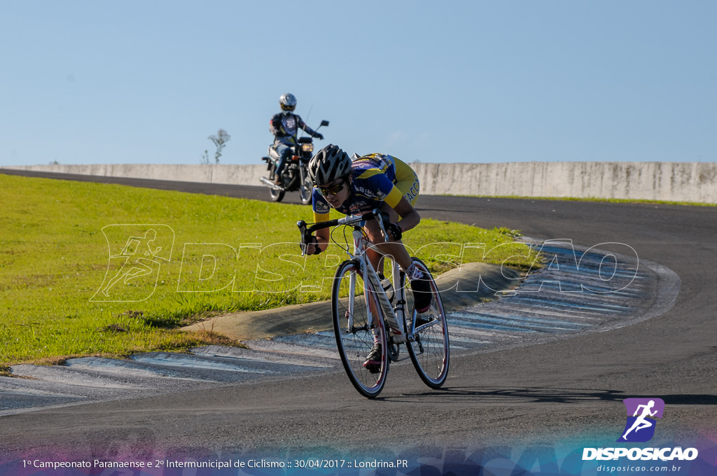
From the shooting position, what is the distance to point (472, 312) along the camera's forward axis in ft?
32.0

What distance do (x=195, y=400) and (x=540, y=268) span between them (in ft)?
25.6

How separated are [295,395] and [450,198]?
61.3 ft

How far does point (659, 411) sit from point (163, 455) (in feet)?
9.96

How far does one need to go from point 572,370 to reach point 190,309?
4.47m

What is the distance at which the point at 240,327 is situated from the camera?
842cm

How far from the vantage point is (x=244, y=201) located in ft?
68.3

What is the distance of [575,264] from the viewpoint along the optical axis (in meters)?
12.7

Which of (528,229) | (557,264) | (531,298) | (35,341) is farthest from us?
(528,229)

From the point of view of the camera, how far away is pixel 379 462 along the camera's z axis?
4.01 metres

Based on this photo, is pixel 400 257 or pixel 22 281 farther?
pixel 22 281

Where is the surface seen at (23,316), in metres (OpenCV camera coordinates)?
(-3.94, 0.92, 8.98)

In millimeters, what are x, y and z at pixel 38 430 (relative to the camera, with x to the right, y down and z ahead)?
(-2024, 1214, 4824)

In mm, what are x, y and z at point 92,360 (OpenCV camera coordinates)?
(-2534, 1162, 7262)

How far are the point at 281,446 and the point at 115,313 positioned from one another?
5.11 metres

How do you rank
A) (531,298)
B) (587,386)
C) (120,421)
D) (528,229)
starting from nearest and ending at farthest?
(120,421)
(587,386)
(531,298)
(528,229)

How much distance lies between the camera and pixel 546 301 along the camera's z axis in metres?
10.5

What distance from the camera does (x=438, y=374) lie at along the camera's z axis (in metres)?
6.46

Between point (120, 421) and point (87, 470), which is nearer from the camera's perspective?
point (87, 470)

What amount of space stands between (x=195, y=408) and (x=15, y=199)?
17.9 meters

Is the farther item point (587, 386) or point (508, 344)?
point (508, 344)

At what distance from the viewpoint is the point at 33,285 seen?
1111 centimetres

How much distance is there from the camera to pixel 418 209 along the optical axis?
19797mm
